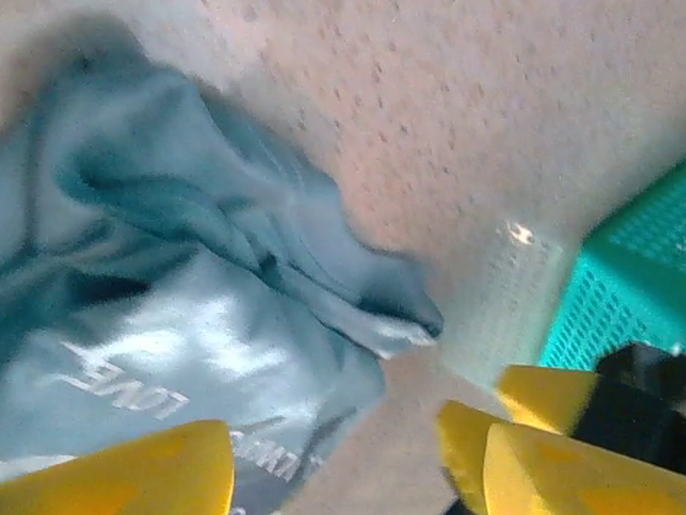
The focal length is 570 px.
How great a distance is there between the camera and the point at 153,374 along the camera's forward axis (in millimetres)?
165

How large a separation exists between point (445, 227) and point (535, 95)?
0.260 feet

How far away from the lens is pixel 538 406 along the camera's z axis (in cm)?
23.4

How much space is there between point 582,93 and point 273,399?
231 millimetres

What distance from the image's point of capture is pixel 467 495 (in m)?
0.31

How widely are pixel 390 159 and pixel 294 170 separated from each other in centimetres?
7.0

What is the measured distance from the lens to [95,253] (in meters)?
0.14

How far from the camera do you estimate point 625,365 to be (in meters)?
0.31

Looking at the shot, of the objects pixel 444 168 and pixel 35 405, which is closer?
pixel 35 405

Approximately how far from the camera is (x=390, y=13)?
0.612 ft

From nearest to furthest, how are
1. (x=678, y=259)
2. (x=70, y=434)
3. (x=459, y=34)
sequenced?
1. (x=70, y=434)
2. (x=459, y=34)
3. (x=678, y=259)

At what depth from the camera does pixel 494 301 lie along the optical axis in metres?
0.40

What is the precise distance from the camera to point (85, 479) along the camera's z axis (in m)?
0.07

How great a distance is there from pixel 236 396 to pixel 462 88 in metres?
0.15

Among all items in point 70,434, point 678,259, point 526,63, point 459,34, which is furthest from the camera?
point 678,259

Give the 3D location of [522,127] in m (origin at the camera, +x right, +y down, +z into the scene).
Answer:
(0.091, -0.066, 0.285)

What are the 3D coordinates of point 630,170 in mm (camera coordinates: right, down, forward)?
(218, -66, 423)

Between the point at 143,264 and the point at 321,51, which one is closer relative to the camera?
the point at 143,264

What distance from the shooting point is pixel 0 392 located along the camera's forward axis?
5.51 inches

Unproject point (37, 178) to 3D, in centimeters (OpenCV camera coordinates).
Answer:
(-7.2, -1.9, 13.3)

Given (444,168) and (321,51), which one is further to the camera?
(444,168)

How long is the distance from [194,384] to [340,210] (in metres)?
0.08

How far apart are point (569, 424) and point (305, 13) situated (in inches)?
7.12
